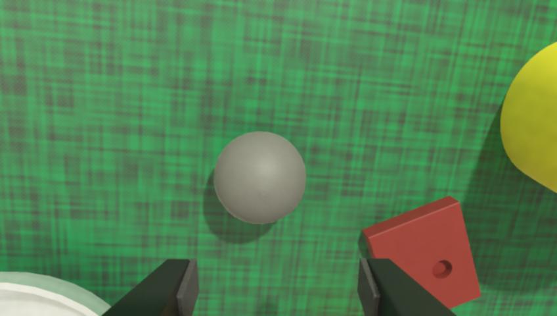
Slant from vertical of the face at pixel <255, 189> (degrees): 81
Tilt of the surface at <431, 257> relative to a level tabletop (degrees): 0
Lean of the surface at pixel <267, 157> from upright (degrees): 51
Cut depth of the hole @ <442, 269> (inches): 0.2
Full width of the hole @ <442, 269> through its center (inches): 0.4
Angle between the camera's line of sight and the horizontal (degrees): 74
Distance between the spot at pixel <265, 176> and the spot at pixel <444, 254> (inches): 4.5
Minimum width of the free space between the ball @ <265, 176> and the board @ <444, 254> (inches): 1.9
